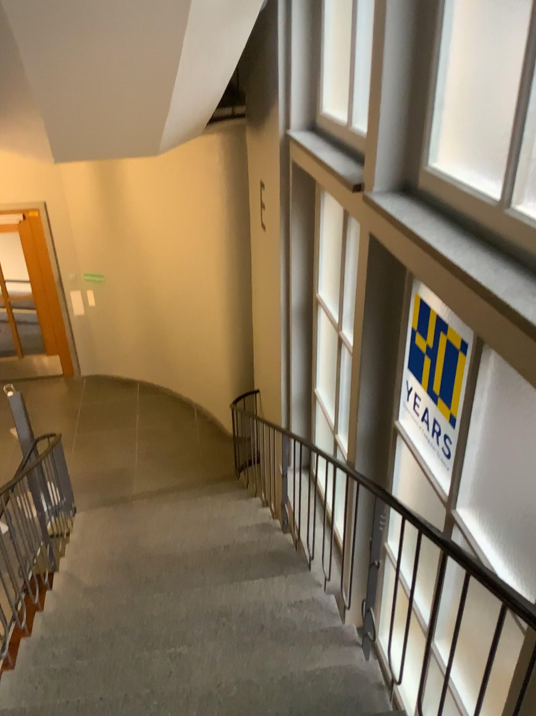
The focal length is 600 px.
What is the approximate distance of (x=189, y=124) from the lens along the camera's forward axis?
4313 mm

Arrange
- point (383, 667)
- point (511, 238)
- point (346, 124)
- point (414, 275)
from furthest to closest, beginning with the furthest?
point (346, 124)
point (383, 667)
point (414, 275)
point (511, 238)

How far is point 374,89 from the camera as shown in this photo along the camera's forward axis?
244cm

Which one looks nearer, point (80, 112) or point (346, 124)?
point (346, 124)

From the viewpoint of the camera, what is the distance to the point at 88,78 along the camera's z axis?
3152mm

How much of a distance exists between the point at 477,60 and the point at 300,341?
2.81m

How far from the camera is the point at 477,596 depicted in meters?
1.91

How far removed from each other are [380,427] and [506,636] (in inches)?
58.1

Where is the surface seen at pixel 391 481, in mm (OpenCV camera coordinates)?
(687, 685, 3361)

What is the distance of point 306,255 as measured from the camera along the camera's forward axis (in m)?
4.51

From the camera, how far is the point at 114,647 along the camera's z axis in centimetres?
281

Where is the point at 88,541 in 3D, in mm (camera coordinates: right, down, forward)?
(-1314, 1346, 4438)

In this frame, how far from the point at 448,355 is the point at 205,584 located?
203cm

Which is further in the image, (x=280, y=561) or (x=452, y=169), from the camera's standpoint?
(x=280, y=561)

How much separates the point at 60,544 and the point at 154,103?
3038 millimetres

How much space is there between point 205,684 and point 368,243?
2.02m

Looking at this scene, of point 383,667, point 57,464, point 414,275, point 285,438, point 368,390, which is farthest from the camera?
point 57,464

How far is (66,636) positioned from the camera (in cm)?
296

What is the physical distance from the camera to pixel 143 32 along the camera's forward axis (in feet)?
9.12

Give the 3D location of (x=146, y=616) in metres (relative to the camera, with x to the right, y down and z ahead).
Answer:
(-0.63, 1.33, 3.13)

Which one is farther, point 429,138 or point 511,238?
point 429,138

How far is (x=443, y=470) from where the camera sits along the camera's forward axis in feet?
8.31

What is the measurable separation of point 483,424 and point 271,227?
280 centimetres
